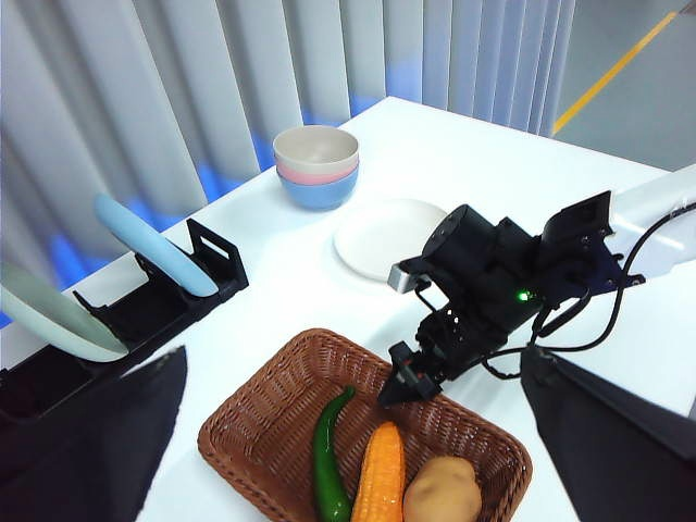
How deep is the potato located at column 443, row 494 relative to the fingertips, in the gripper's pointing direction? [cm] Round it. Still 23 cm.
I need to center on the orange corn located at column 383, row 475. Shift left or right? It's right for the orange corn located at column 383, row 475.
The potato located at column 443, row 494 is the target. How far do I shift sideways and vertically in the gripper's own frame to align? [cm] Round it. Shift 8 cm right and 28 cm down.
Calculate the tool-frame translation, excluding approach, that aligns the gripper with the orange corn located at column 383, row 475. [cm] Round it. Move 3 cm right and 29 cm down.
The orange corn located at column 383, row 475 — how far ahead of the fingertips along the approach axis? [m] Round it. The orange corn located at column 383, row 475: 0.26 m.
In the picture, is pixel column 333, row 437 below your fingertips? Yes.
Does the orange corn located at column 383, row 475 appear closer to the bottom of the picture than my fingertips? Yes.
